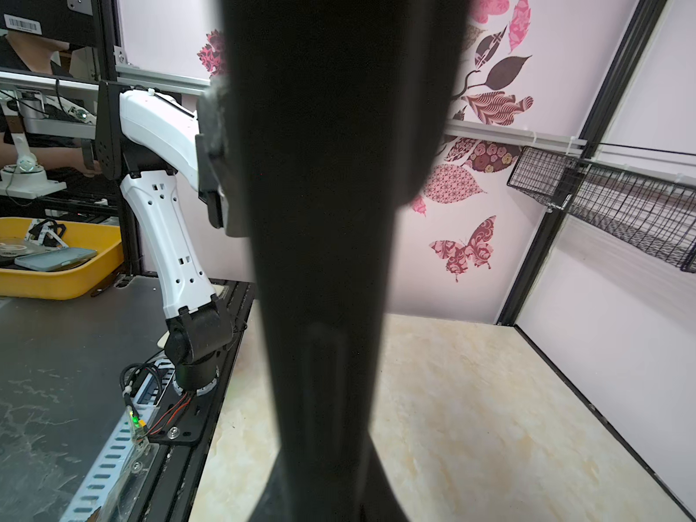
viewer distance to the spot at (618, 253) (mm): 658
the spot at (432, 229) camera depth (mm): 772
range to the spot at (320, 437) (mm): 55
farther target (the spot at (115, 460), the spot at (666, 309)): spot at (666, 309)
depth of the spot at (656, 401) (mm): 575
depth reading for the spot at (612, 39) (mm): 642
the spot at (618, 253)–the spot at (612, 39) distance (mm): 421
